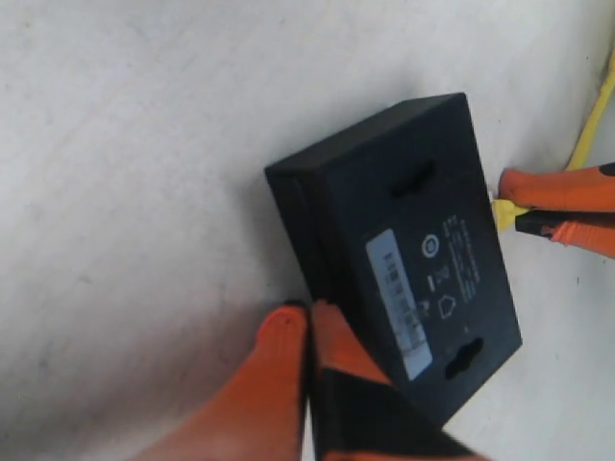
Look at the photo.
Say which is nearer to the lens: the surface at [601, 343] or the surface at [580, 184].
1: the surface at [601, 343] 2: the surface at [580, 184]
2
How far does the surface at [226, 370] lie from the point of view of this shot?
1: 0.545 m 2: 0.251 m 3: 0.115 m
3
Estimate the distance from the camera to the surface at [14, 213].
1: 0.087 m 2: 0.053 m
1
Please report the distance between the lens and the surface at [238, 275].
1: 0.117 m 2: 0.037 m 3: 0.066 m 4: 0.021 m
1
What depth would a depth sensor at the camera report for the surface at [334, 122]?
1: 0.133 m 2: 0.269 m
1
What's the depth of the surface at [516, 206] in this frame?
1: 0.621 m 2: 0.103 m 3: 0.187 m 4: 0.341 m
3
